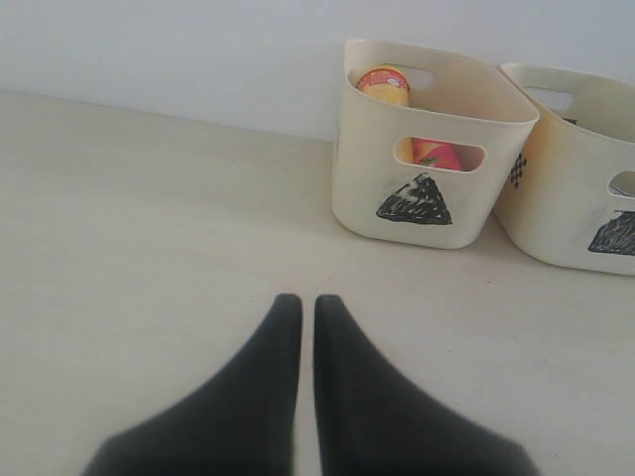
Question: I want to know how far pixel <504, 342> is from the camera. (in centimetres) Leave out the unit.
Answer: 39.3

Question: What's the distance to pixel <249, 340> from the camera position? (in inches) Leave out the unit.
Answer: 13.9

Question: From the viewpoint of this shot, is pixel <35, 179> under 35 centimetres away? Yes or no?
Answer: No

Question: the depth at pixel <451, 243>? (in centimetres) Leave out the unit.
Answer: 48.6

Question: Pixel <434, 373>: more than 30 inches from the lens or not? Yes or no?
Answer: No

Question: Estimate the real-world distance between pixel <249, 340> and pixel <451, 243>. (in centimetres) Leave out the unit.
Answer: 23.5

